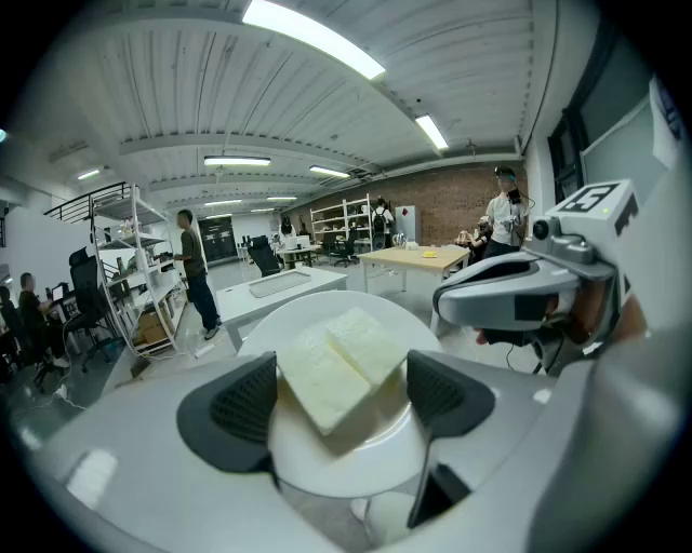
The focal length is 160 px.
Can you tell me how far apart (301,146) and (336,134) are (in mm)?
608

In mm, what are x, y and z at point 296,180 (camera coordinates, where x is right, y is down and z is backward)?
(-1284, -2542, -3895)

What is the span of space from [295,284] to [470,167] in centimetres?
380.3

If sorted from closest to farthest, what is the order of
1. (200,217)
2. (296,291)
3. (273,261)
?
(296,291), (273,261), (200,217)

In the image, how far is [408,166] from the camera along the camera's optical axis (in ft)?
9.828

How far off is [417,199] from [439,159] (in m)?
0.976

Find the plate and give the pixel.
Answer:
(356,466)

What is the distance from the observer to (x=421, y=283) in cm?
234.2

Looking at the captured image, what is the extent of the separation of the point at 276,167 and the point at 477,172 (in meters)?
4.160

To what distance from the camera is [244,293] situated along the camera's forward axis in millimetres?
798

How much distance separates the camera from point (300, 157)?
2420mm

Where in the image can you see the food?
(340, 362)

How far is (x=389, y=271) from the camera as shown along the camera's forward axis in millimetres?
3093

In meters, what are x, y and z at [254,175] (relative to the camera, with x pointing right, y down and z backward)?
(-2.093, -2.335, -3.145)

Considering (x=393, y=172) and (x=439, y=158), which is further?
(x=393, y=172)

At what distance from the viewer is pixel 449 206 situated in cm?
290.4

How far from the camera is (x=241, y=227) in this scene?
15.491 feet

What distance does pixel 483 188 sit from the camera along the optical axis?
2.327 meters
